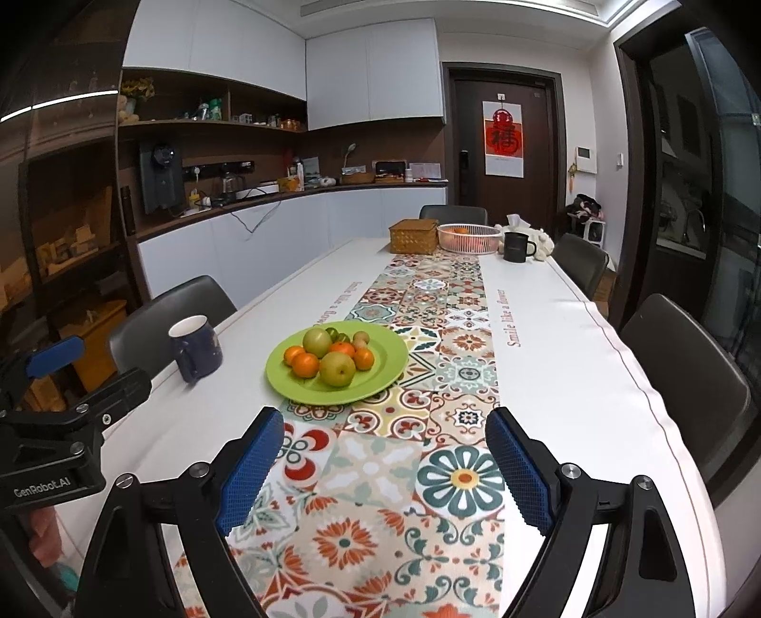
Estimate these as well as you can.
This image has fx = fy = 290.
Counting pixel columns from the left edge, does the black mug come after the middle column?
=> yes
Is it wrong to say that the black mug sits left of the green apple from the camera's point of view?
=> yes
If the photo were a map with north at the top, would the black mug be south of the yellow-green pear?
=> no
